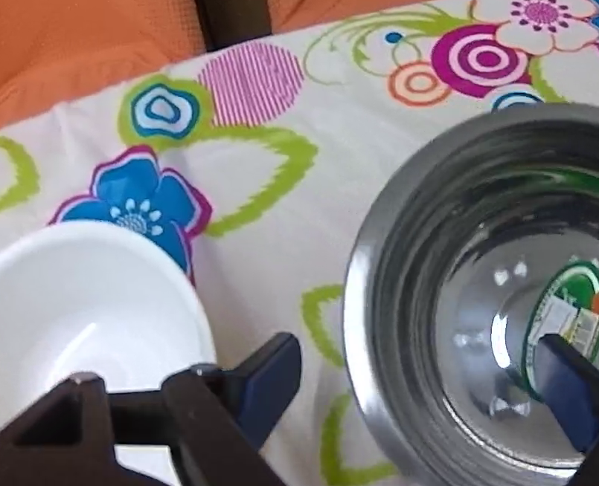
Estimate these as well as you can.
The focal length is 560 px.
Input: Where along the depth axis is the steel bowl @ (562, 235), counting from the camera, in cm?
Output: Roughly 15.9 cm.
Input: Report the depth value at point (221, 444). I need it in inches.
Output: Maybe 3.1 in.
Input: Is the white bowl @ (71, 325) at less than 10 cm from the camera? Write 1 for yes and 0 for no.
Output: 0
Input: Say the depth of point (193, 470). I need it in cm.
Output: Close to 7.5 cm.
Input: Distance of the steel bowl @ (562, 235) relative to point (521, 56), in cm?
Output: Estimated: 13.6 cm.
